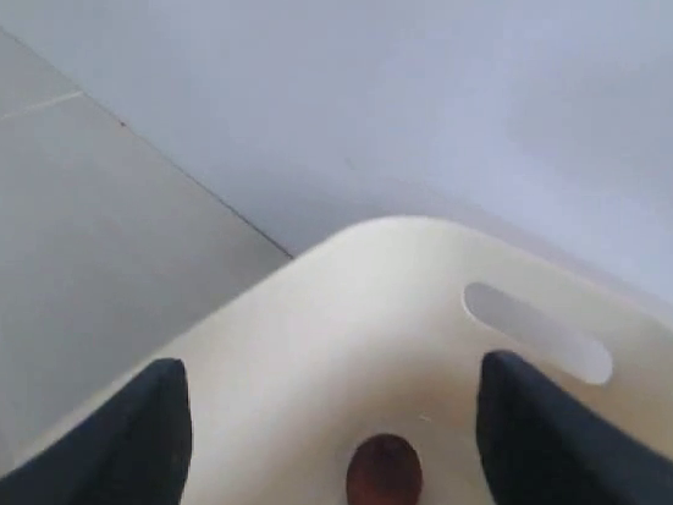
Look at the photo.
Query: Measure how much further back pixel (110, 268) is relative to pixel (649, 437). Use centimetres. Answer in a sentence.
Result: Measured from the camera, pixel (110, 268) sits behind pixel (649, 437) by 24.7 cm.
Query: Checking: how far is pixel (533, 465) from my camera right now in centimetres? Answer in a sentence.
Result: From the viewpoint of this photo, pixel (533, 465) is 9.5 cm away.
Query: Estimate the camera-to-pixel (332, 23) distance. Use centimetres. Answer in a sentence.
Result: From the viewpoint of this photo, pixel (332, 23) is 34.9 cm away.
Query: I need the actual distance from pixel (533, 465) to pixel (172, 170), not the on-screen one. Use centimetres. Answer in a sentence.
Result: A straight line from pixel (533, 465) to pixel (172, 170) would be 59.0 cm long.
